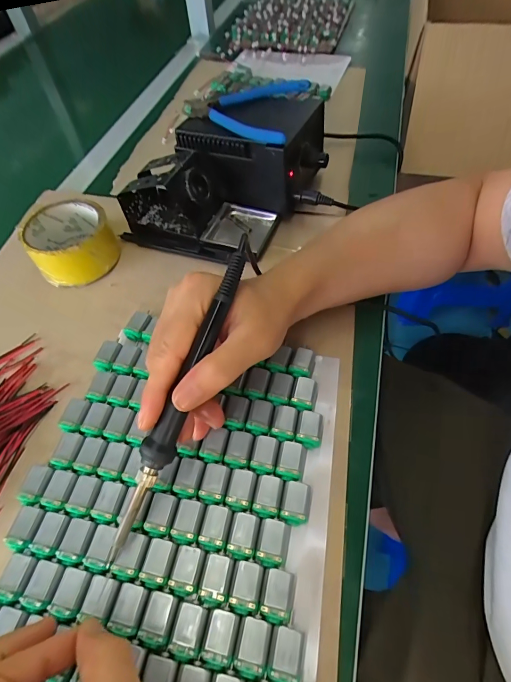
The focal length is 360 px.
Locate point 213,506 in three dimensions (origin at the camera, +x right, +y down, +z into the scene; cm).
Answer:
(-2.9, 11.4, 25.0)

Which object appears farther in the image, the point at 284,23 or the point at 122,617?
the point at 284,23

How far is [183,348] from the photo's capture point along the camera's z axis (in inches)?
9.06

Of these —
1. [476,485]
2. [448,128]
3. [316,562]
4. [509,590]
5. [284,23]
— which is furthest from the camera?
[448,128]

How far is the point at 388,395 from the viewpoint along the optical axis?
45.6 cm

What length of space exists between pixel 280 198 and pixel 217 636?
38.6 centimetres

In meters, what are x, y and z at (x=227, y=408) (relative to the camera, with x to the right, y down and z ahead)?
(-0.022, 0.053, 0.285)

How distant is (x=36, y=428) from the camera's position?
0.989 ft

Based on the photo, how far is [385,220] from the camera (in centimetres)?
32.4

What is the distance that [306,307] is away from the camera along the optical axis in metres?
0.30

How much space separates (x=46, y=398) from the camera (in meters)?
0.31

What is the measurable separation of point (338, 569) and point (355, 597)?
0.02 meters

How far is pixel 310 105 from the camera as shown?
38.8 centimetres

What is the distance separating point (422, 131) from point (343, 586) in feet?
2.91

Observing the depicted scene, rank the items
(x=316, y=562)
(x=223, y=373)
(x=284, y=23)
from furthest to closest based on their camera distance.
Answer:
(x=284, y=23)
(x=316, y=562)
(x=223, y=373)

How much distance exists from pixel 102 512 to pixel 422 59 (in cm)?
71.1

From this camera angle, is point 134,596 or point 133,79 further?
point 133,79

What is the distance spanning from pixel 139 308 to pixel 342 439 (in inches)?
9.03

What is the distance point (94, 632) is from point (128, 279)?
0.30 m

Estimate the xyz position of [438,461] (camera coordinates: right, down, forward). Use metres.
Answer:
(0.223, 0.147, 0.443)

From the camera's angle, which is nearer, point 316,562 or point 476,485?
point 316,562

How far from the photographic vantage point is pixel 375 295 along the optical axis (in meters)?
0.34

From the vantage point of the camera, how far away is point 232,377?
0.729ft
